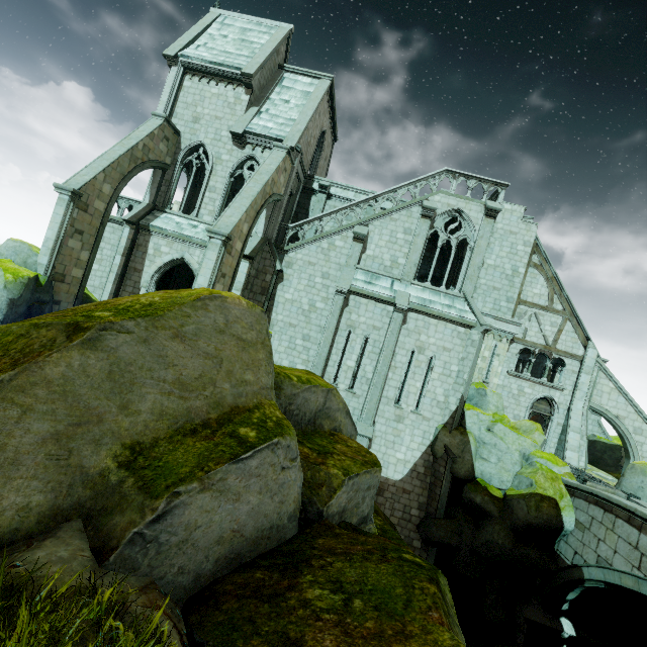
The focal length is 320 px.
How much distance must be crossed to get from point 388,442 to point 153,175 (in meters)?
19.5

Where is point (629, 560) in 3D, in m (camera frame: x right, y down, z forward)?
(9.36, 7.26, 9.91)

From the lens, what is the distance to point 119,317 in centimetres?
474

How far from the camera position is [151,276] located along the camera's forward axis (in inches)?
689

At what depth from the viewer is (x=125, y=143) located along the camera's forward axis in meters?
15.9

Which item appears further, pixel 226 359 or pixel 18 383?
pixel 226 359

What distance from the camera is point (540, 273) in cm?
2027

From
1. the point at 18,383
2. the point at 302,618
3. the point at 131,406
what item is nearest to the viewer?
the point at 302,618

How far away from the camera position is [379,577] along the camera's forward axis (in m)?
3.91

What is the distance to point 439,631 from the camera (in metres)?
3.06

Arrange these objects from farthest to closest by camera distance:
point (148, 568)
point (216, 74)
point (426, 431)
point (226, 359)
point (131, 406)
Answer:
point (216, 74)
point (426, 431)
point (226, 359)
point (131, 406)
point (148, 568)

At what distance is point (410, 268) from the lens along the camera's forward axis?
17.4 meters

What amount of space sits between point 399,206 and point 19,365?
17.5 m

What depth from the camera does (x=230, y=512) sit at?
4168 mm

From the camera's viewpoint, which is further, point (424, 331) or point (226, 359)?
point (424, 331)

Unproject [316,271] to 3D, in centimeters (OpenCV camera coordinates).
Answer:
(-37, -294, 1825)

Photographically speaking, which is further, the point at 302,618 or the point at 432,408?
the point at 432,408

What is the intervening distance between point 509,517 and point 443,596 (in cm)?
1185

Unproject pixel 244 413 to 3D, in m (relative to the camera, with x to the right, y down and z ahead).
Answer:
(-1.31, 1.49, 5.34)

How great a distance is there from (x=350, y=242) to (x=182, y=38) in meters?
15.7

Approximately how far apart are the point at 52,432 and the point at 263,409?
284cm

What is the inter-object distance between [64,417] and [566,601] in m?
17.5

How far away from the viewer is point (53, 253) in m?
13.6
